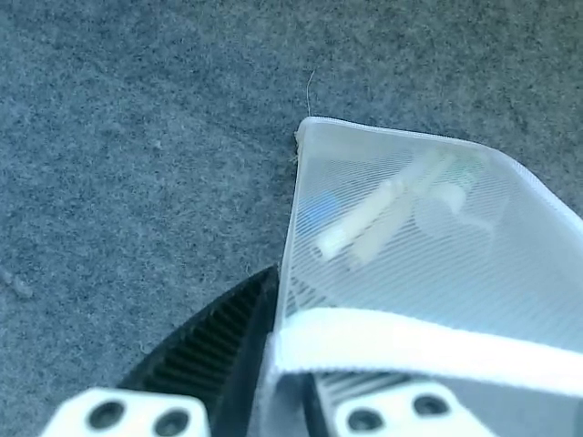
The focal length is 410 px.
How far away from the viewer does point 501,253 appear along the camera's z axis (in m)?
0.237

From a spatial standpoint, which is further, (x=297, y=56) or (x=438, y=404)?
(x=297, y=56)

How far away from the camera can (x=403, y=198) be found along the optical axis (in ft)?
0.806

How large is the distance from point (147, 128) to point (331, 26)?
13.1 cm

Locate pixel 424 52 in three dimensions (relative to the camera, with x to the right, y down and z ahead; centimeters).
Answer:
(8.2, -10.3, 25.8)

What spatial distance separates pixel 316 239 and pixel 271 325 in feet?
0.396

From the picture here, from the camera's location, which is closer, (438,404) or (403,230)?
(438,404)

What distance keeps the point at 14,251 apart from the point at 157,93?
0.130 m

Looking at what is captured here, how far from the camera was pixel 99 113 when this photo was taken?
254 millimetres

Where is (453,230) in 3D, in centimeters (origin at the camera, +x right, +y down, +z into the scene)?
(9.5, 0.8, 24.3)

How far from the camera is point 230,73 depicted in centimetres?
25.6

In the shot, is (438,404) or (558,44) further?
(558,44)

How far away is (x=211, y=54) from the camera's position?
0.841 feet

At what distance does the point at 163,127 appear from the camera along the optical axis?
0.255 m

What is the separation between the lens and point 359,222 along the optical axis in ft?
0.790

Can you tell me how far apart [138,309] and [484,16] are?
0.281 meters

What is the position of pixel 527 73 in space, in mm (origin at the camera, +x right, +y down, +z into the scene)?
(147, -90, 258)

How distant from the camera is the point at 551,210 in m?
0.245

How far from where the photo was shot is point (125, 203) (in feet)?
0.831

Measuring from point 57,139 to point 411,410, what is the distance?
0.843 feet

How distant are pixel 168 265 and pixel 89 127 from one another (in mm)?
98
